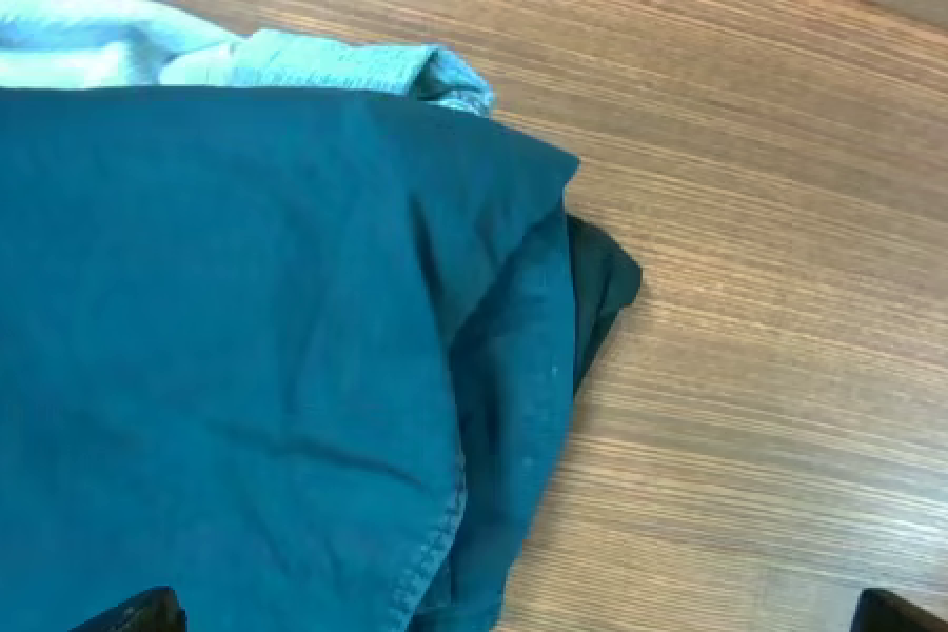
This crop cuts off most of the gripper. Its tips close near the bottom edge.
From the end effector fingertips to the pale blue cloth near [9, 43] it is twenty-eight centimetres.
